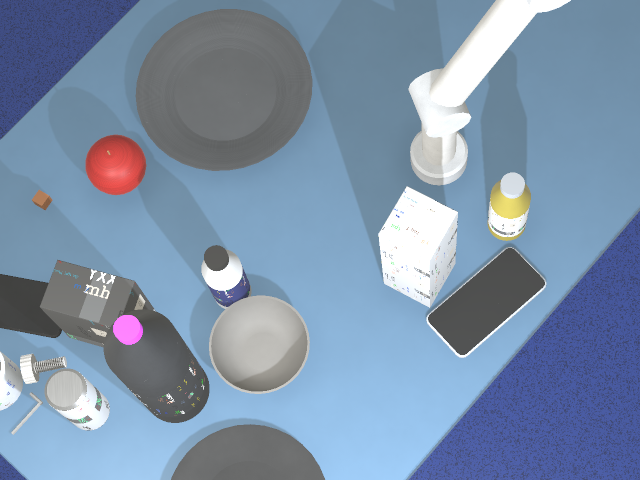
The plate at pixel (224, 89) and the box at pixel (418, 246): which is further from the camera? the plate
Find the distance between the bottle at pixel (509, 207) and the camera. 1.71 m
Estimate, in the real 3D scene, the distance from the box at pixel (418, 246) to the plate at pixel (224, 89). 0.46 m
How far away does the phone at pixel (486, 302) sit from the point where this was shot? 1.78 m
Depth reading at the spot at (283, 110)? 1.90 m
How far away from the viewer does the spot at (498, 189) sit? 1.71 m
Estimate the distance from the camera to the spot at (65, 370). 1.67 m
